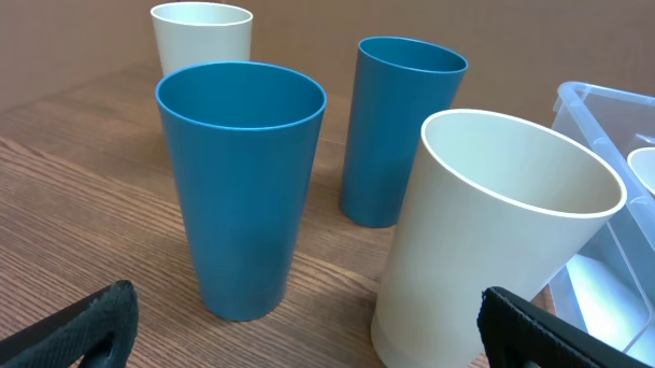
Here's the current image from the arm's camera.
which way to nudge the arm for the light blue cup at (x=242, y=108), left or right Pretty sure it's left.
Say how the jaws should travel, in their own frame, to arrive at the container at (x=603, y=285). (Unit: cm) The gripper should go 27.2cm right, 16.1cm down and 17.4cm forward.
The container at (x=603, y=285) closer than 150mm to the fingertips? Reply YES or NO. NO
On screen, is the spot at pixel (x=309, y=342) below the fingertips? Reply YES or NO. YES.
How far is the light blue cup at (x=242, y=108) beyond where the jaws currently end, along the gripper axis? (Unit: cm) I'd say 16.3cm.
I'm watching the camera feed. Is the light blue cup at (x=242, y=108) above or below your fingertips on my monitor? In the shot, the light blue cup at (x=242, y=108) is above the fingertips.
